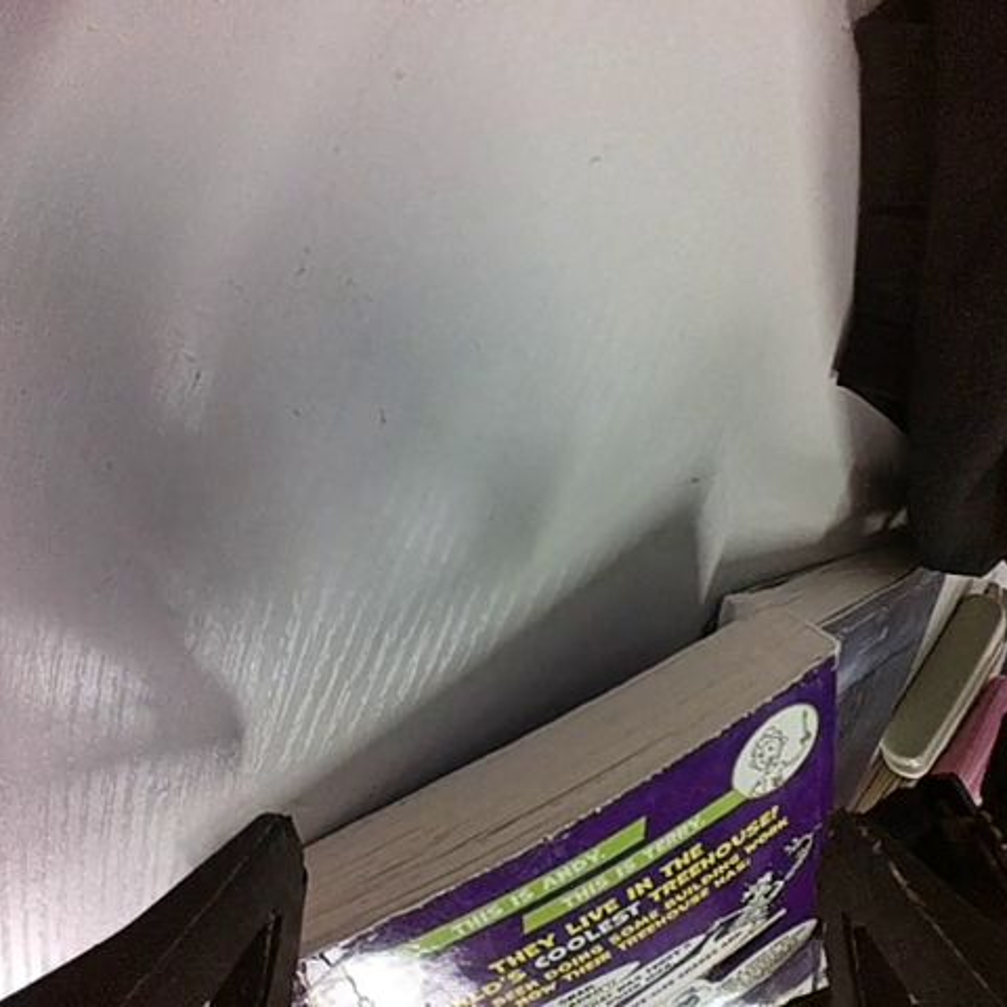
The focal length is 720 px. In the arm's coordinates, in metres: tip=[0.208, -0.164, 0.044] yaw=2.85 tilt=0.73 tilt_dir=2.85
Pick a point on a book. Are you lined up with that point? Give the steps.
Book: at (622, 859)
Spot straight below the gripper: (406, 697)
Gap right in the picture: about 0.019 m
Gap up in the picture: about -0.029 m
Picture right, in the arm's axes = (cos(yaw), sin(yaw)) = (cos(2.85), sin(2.85)) = (-0.958, 0.287)
Picture up, in the arm's axes = (-sin(yaw), cos(yaw)) = (-0.287, -0.958)
Move = gap right * picture right + gap up * picture up = 0.019 * (-0.958, 0.287) + (-0.029) * (-0.287, -0.958) = (-0.010, 0.033) m
Target = tip + move = (0.208, -0.164) + (-0.010, 0.033) = (0.198, -0.131) m
Distance to move = sqrt((-0.010)^2 + 0.033^2) = 0.034 m
Lined up (within 0.02 m)? 0.034 >= 0.02, so no
